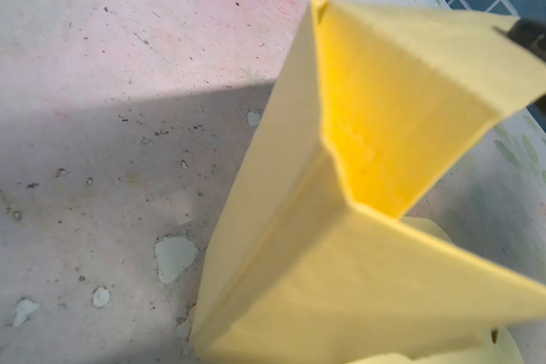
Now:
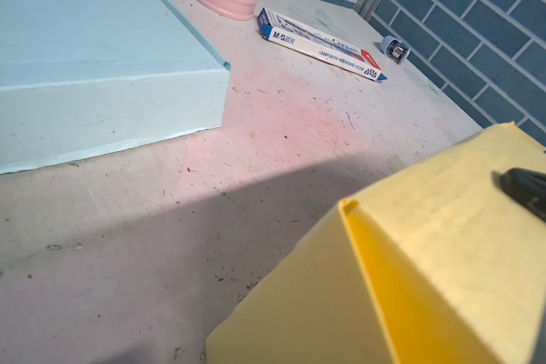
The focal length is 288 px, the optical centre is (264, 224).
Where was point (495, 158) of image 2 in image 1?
moved
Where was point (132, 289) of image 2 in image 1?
[15, 107]
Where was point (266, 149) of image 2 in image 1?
[209, 11]
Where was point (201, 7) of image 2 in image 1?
out of view
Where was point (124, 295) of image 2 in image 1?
[5, 109]
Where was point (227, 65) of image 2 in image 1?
out of view
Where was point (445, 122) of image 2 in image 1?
hidden
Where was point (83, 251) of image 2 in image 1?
out of view
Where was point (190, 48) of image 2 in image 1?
out of view
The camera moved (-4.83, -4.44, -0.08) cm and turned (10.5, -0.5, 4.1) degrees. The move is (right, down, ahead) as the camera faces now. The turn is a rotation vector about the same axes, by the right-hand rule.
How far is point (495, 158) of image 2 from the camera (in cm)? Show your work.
In image 1: it moved, so can't triangulate
Estimated depth ≈ 10.9 cm
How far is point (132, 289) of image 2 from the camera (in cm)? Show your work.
In image 1: (15, 107)
Lens distortion: small, but non-square pixels can throw off triangulation
Estimated depth ≈ 13.3 cm
